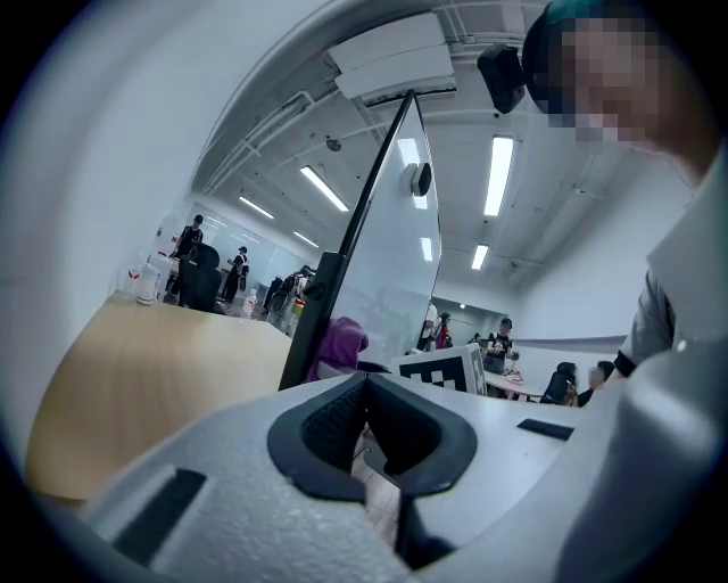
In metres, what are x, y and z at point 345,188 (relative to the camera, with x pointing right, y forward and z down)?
(-0.434, 3.650, -2.356)

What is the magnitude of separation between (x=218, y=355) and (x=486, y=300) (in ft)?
18.074

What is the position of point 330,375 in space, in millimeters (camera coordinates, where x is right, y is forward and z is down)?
(-40, 194, 104)

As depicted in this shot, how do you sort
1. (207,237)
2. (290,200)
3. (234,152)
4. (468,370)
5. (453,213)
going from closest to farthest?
(468,370) < (234,152) < (453,213) < (207,237) < (290,200)

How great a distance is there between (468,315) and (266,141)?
5.866 m

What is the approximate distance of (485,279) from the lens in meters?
4.345

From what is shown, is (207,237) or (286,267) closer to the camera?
(207,237)

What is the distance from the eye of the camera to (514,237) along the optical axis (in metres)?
2.769

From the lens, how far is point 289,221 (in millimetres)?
5163

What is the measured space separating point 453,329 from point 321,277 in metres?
5.322

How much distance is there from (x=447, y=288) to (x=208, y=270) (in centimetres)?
523.9

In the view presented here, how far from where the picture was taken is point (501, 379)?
1.614m

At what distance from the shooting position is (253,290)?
0.972 m

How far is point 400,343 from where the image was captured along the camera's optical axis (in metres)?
0.789

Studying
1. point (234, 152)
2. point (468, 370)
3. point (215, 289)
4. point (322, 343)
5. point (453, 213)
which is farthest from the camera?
point (453, 213)

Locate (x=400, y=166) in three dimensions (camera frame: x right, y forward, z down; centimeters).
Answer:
(8.8, 35.3, -29.2)

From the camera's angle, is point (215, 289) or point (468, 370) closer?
point (468, 370)

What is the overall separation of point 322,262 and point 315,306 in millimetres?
62

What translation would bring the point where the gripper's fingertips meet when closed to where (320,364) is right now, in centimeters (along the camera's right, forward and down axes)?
(-6.5, 10.0, 4.5)

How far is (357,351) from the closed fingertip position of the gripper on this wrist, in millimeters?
115

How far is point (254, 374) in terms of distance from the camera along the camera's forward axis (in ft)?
1.869

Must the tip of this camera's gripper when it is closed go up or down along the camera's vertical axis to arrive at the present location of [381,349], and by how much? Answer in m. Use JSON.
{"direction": "down", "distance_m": 0.139}

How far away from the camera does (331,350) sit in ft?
0.736

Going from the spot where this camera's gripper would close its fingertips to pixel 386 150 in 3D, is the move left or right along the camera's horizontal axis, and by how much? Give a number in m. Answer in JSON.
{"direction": "right", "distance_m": 0.036}

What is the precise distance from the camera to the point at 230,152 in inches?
76.36

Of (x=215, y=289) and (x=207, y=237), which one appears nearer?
(x=215, y=289)

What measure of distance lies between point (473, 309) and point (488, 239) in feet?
6.886
